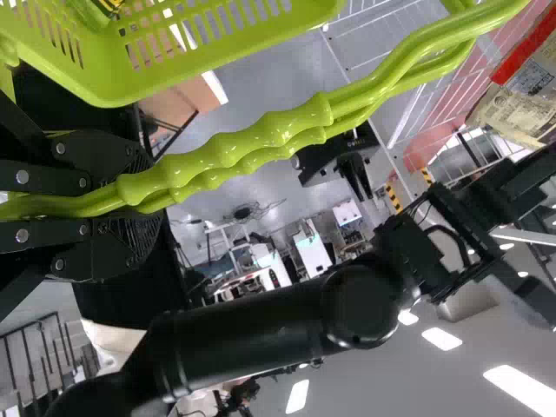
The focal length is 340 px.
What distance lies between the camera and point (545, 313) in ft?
1.044

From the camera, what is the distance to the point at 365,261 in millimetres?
358

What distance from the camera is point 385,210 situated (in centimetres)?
627.5

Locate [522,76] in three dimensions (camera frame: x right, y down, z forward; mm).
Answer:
(300, -157, 413)

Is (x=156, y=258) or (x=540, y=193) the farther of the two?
(x=156, y=258)

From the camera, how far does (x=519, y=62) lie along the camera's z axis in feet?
1.349

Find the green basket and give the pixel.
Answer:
(218, 55)

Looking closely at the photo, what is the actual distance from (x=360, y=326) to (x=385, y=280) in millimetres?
51

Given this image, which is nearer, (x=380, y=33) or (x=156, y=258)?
(x=380, y=33)

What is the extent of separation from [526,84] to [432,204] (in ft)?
0.675

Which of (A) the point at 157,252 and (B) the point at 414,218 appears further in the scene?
(A) the point at 157,252

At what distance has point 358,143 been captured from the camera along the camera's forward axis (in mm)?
2563

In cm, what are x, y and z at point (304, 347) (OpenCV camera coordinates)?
(2.4, 12.8, 30.8)

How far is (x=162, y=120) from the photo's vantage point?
157.4 centimetres

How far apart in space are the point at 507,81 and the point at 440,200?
0.715ft

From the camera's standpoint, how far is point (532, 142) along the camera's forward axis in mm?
510

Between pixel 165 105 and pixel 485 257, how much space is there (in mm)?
1433

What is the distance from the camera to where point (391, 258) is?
1.130 feet
